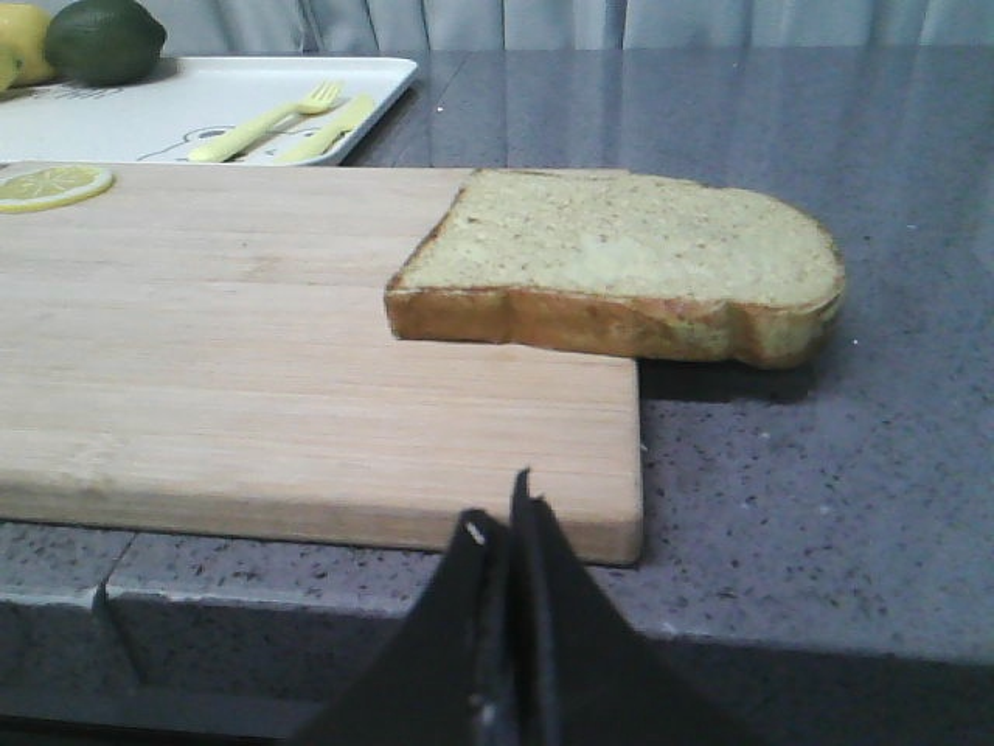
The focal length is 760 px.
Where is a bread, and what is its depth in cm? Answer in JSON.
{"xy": [622, 264], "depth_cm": 25.3}
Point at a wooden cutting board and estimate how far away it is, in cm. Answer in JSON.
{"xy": [235, 341], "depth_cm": 25.2}
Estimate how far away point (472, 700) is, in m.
0.07
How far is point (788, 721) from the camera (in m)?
0.18
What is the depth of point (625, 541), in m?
0.18
